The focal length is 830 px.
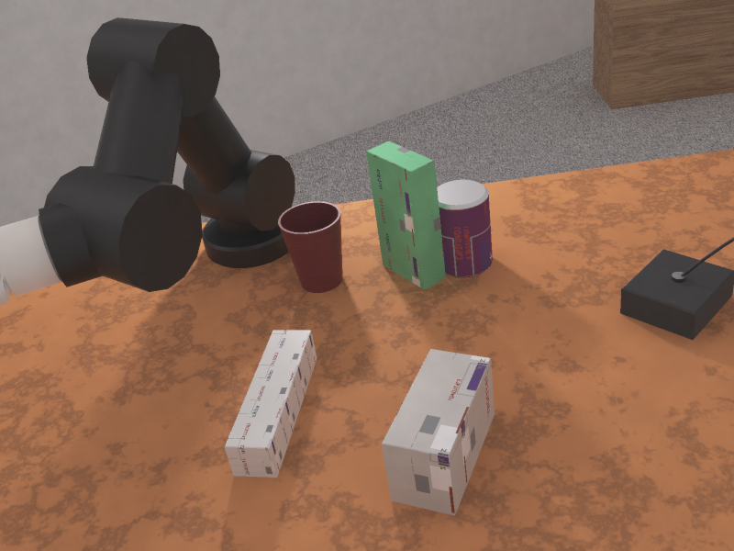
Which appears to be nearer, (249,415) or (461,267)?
(249,415)

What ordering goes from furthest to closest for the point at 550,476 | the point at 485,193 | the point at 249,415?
1. the point at 485,193
2. the point at 249,415
3. the point at 550,476

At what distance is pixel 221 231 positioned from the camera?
1211 mm

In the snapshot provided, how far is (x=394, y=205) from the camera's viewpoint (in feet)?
3.451

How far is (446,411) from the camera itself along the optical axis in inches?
30.72

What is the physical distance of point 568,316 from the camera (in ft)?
3.280

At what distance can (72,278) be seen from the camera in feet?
2.674

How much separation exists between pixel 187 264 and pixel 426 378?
0.269 meters

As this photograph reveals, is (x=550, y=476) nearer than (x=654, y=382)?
Yes

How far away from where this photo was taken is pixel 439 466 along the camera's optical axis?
74.5cm

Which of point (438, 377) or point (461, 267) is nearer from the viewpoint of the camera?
point (438, 377)

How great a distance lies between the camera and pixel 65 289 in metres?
1.203

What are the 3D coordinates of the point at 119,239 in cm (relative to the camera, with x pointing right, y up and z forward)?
(-22.9, 3.4, 77.1)

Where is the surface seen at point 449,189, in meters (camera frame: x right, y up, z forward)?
(0.105, 0.110, 1.069)

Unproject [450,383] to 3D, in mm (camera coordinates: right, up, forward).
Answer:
(82, -105, 812)

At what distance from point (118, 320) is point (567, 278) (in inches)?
23.41

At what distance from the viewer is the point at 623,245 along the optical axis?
1.107 m

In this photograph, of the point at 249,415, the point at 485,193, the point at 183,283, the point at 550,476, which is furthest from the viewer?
the point at 183,283

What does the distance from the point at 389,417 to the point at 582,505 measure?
0.225 metres

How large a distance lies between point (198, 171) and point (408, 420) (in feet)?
1.649

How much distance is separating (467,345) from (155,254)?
37.9 cm

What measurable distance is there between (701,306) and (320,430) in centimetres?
44.1

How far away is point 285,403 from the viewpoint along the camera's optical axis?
2.874 feet
